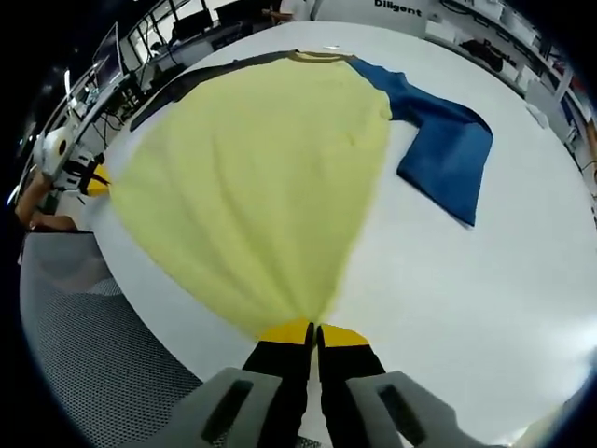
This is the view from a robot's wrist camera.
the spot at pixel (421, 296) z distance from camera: 11.6cm
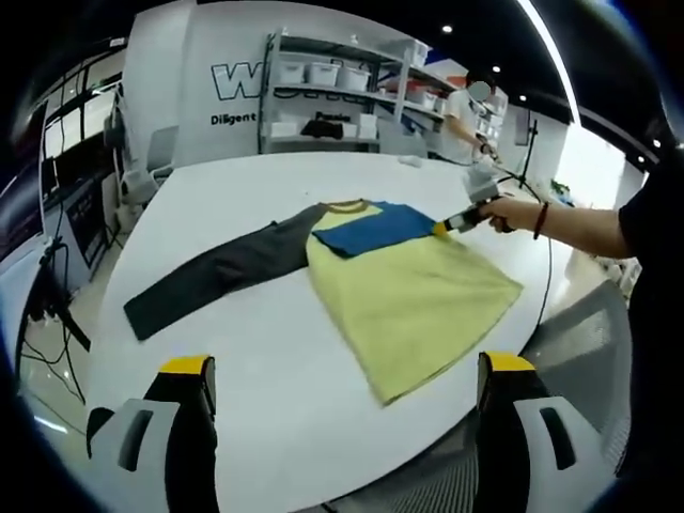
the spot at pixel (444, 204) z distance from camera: 67.7cm
